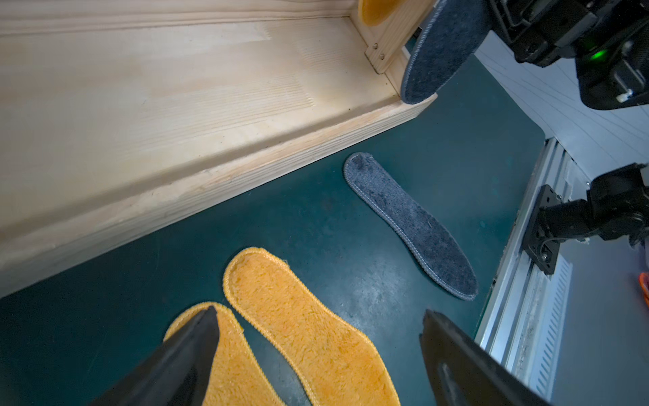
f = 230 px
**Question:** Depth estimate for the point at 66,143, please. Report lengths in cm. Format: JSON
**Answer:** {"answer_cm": 20.8}

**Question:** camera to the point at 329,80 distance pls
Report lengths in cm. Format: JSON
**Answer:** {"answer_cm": 36.3}

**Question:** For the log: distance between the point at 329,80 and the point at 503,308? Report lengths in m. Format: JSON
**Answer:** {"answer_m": 0.426}

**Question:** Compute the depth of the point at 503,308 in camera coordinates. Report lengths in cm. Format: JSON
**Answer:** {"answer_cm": 34.7}

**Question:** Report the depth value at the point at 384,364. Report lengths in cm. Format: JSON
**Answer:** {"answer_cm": 25.0}

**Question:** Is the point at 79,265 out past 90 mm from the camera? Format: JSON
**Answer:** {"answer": true}

